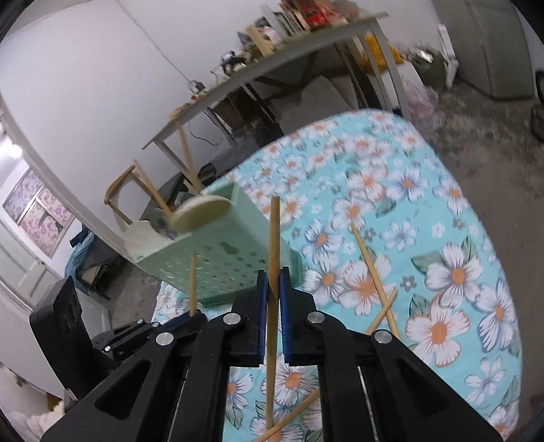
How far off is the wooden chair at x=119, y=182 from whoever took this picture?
119.1cm

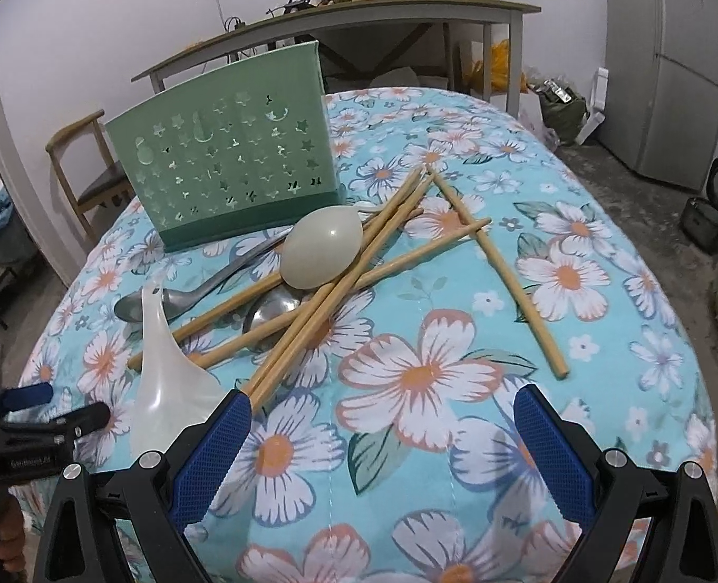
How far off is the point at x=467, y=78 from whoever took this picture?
138.4cm

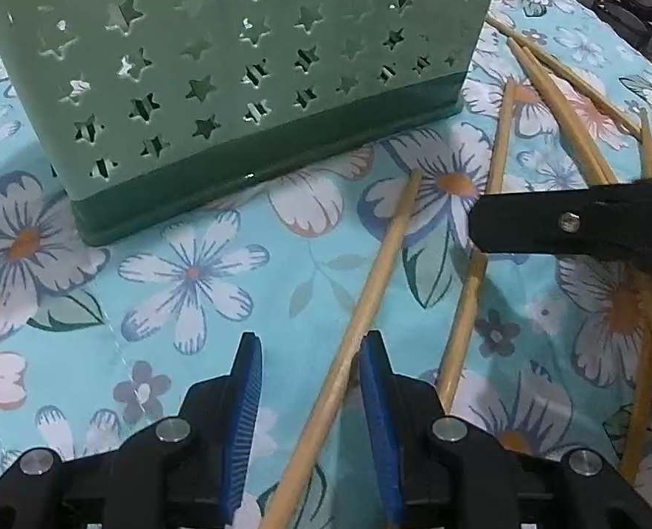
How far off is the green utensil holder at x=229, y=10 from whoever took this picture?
10.8cm

